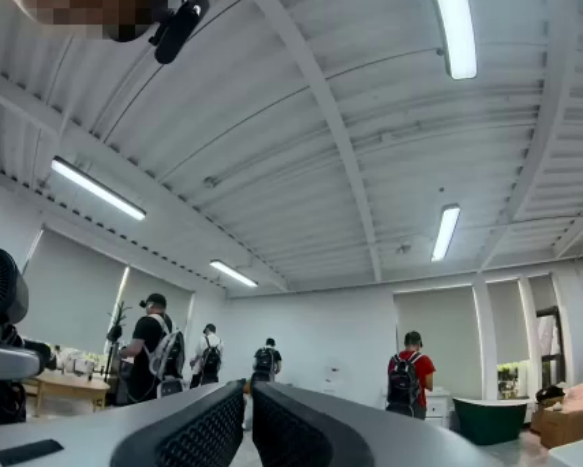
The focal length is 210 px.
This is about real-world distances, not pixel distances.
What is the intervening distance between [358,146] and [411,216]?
47.37 inches

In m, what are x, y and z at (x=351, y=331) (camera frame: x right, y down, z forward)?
(1.153, 1.726, 3.494)

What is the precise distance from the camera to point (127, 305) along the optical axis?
2820 mm

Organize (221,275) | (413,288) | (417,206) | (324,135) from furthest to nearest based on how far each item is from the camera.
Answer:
(221,275) → (413,288) → (417,206) → (324,135)

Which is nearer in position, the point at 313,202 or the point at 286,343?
the point at 313,202

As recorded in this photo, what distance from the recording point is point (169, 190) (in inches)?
82.95

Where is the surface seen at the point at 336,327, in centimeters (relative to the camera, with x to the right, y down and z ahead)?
(89.4, 170.7, 361.8)

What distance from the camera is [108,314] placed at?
246.8 cm

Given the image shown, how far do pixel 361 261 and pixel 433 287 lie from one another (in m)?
1.49

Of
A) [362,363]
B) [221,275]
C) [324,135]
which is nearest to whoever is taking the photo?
[324,135]

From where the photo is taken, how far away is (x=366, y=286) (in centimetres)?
385.6

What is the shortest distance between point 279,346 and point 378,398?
6.848 ft

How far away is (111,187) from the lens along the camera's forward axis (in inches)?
77.35

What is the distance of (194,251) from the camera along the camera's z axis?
3323 mm

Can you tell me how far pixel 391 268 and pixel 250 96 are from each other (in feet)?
11.02

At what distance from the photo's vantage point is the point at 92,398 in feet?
3.81

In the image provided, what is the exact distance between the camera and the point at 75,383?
1.14 meters

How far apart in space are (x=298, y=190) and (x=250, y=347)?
11.414 feet

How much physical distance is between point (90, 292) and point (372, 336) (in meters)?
4.97

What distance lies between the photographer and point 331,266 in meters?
3.64

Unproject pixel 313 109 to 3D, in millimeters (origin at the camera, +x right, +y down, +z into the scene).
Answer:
(185, -922, 1502)

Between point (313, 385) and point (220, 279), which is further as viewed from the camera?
point (220, 279)

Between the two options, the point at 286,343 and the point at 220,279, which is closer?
the point at 286,343
